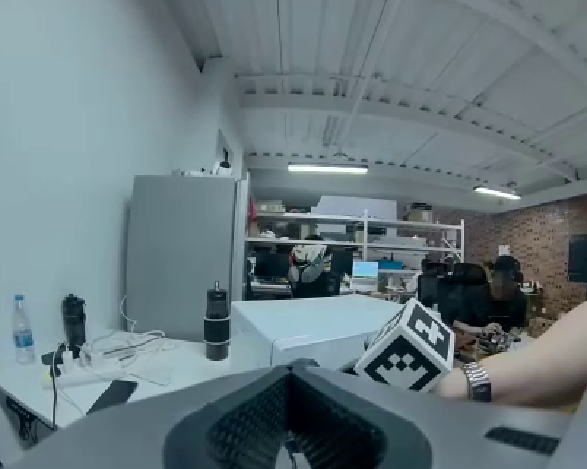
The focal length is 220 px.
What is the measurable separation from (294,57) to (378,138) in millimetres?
1762

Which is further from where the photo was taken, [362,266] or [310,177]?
[310,177]

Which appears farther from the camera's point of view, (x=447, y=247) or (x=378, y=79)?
(x=447, y=247)

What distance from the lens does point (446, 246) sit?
151.42 inches

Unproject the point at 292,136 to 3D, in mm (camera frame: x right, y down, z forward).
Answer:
(-6, -1464, 3209)

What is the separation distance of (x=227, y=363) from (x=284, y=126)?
2998 millimetres

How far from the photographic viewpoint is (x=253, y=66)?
6.202ft

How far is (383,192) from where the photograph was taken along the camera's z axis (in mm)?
4092

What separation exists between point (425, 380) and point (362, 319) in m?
0.283

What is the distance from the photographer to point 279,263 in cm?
336.0

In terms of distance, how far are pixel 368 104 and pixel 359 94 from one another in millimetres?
464

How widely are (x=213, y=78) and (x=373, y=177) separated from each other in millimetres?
3291

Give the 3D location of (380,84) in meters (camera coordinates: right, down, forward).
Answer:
(0.889, -1.564, 2.013)

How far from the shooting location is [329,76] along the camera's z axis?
197.7cm

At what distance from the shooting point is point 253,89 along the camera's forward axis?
2237 mm

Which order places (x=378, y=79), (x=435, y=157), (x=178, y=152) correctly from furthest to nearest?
(x=435, y=157) → (x=378, y=79) → (x=178, y=152)

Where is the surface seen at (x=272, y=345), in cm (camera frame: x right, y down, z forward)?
(-3.0, 16.1, 29.4)

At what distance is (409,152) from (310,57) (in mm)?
2302

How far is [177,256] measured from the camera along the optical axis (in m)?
0.912

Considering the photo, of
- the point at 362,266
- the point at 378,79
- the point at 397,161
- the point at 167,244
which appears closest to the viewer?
the point at 167,244

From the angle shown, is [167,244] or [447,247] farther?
[447,247]

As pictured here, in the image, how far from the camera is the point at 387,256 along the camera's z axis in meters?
4.092

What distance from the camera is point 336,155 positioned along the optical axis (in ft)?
9.675
